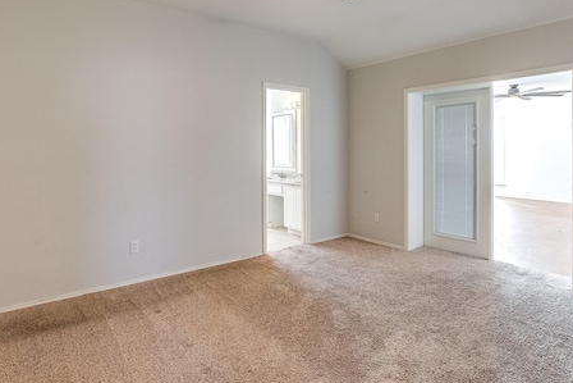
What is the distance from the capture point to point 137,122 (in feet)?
11.9

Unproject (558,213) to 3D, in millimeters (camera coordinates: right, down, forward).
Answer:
(5438, 430, 6619)

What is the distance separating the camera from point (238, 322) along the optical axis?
2.86 metres

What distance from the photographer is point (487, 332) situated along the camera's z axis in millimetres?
2497

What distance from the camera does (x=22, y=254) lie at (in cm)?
327

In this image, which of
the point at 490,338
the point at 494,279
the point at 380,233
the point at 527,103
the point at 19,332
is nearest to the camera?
the point at 490,338

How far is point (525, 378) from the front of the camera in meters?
1.99

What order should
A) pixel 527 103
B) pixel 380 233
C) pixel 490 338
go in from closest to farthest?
pixel 490 338 → pixel 380 233 → pixel 527 103

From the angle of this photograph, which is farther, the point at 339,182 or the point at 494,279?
the point at 339,182

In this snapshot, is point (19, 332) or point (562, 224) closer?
point (19, 332)

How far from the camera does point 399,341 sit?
2451 millimetres

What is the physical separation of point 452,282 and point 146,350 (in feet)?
8.89

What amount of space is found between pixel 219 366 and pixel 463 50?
388cm

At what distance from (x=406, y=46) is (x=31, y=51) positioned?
150 inches

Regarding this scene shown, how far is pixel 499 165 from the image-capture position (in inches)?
351

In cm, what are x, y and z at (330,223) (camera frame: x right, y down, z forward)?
(67, 45, 520)

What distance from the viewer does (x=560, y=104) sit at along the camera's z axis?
764 cm

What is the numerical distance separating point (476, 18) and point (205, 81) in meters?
2.93

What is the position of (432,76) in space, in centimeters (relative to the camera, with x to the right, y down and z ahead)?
(180, -141, 409)

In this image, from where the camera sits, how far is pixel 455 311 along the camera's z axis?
2831 mm

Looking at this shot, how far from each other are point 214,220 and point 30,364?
6.66 ft

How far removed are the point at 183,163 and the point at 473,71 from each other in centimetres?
334

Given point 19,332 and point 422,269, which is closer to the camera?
point 19,332
